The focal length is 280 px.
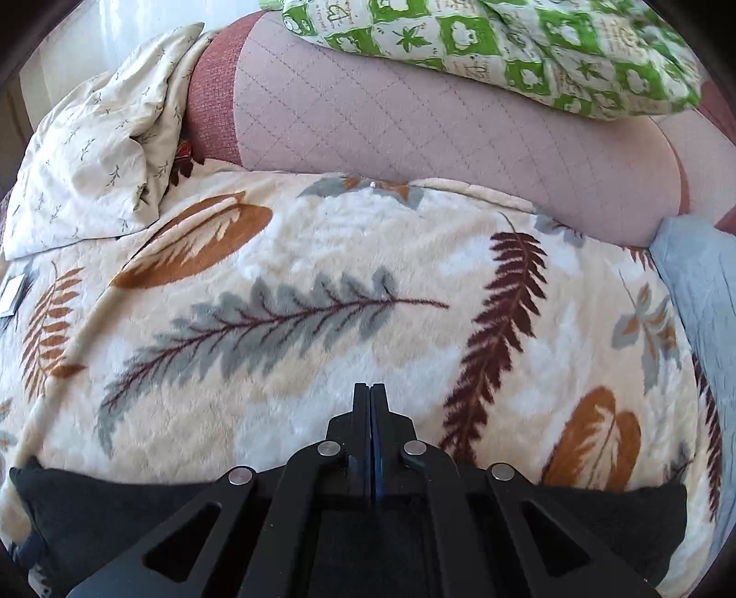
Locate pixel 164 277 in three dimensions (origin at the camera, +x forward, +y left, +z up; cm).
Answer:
(18.5, 16.1, 3.1)

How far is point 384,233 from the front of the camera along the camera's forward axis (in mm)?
220

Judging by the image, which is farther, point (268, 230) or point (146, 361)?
point (268, 230)

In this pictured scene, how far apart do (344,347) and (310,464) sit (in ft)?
0.329

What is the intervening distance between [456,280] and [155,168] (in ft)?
1.063

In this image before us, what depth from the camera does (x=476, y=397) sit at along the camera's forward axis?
0.155m

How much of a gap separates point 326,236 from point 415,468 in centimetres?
18.3

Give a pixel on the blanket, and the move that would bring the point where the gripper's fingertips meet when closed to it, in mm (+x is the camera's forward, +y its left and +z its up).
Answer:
(322,239), offset (83, 33, 96)

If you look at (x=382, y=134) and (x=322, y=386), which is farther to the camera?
(x=382, y=134)

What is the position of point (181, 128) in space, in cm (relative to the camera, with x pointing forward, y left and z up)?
(23.0, 22.1, 22.8)

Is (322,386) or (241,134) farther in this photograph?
(241,134)

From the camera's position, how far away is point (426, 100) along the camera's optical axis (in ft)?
0.660

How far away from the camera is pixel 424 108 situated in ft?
0.681

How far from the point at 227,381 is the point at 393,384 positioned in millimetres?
98

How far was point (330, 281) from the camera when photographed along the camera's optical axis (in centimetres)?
19.2

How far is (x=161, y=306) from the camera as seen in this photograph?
171 millimetres

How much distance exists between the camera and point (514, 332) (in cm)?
17.9

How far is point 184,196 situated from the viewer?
231mm
